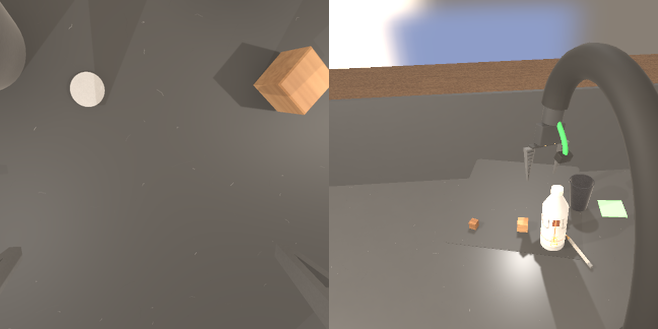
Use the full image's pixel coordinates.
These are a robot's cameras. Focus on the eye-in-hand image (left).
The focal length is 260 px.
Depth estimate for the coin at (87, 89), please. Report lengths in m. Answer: 0.166m or so.
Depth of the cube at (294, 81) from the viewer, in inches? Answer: The camera is 6.6in from the cube at (294, 81).
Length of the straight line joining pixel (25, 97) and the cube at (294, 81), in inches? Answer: It comes to 6.7in.
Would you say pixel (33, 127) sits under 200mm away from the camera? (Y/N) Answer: Y
